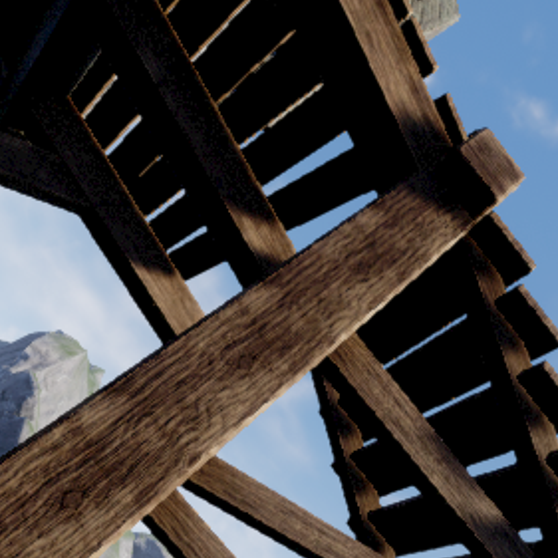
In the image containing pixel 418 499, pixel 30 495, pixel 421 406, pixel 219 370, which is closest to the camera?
pixel 30 495

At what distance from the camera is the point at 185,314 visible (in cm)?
520

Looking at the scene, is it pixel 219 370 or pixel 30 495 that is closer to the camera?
pixel 30 495

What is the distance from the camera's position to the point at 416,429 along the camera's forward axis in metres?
2.47

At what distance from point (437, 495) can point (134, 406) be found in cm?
128

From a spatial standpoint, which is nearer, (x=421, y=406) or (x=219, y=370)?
(x=219, y=370)

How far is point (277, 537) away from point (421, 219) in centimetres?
152

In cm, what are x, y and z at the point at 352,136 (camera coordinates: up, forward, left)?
(64, 322, -36)

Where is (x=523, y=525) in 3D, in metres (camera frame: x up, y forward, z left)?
(-1.22, 2.91, -1.21)

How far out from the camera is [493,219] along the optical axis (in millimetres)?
3042

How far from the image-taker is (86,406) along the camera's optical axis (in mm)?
1790

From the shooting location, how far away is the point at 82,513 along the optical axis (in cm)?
163

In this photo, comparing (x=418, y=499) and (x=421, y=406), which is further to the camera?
(x=421, y=406)

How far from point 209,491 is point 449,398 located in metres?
1.79

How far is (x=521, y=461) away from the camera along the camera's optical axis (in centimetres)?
272

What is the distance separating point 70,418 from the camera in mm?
1753

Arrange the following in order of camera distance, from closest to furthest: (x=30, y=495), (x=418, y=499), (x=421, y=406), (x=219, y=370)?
(x=30, y=495)
(x=219, y=370)
(x=418, y=499)
(x=421, y=406)

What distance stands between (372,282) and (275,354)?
0.59 metres

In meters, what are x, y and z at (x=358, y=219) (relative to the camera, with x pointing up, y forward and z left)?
(0.21, 2.69, -0.33)

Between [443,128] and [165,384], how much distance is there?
6.69 feet

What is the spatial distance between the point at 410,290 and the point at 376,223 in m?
0.91

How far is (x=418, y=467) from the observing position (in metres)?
2.39

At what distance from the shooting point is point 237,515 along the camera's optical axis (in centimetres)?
213
